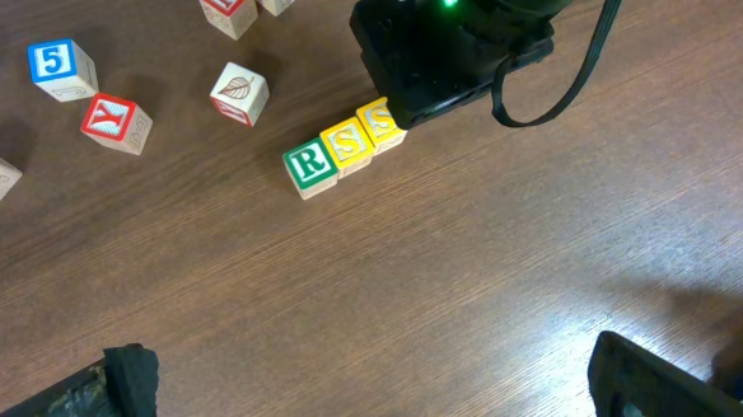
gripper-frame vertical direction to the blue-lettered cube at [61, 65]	up
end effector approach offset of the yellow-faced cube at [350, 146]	21.8 centimeters
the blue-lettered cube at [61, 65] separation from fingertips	32.0 centimeters
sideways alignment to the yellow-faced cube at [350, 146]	0.7 centimeters to the left
